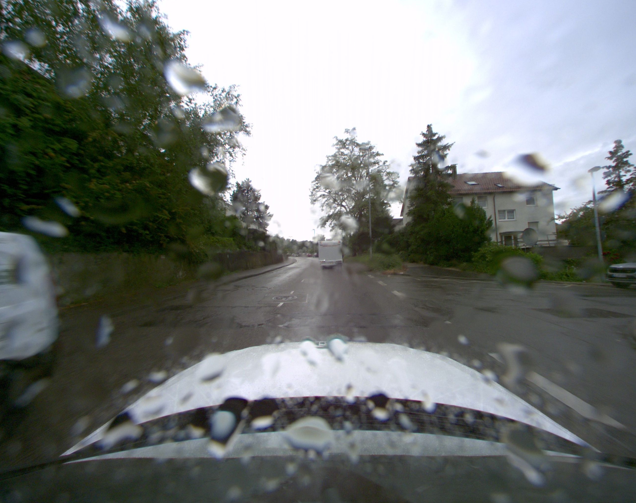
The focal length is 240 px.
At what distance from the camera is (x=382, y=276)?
14.4 m

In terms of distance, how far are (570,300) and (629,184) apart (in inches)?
513

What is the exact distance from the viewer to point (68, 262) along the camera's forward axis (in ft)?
8.62

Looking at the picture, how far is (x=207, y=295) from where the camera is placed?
946 cm

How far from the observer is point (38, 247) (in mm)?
2369

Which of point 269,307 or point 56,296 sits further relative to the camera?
point 269,307

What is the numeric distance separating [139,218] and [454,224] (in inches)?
715

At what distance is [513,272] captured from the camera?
13604 mm

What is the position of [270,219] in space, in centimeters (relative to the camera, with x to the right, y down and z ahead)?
(-549, -362, 2751)

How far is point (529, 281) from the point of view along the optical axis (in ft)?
38.9

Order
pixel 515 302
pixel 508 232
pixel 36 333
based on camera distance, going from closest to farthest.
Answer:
pixel 36 333 < pixel 515 302 < pixel 508 232

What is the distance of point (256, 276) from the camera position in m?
16.8

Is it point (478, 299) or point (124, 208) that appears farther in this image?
point (124, 208)

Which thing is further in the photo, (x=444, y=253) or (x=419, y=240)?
(x=419, y=240)

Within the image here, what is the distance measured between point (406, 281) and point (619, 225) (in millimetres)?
13035

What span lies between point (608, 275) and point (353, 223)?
22.5m

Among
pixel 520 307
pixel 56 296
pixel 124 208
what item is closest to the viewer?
pixel 56 296

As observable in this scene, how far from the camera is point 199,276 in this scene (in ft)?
45.0

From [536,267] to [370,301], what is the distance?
39.9 ft

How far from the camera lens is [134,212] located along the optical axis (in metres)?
8.58

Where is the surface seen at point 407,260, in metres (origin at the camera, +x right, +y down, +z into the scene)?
(9.31, 0.93, 24.74)

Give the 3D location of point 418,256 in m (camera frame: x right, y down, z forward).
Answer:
(9.28, 0.49, 22.05)

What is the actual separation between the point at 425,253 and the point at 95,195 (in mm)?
20438
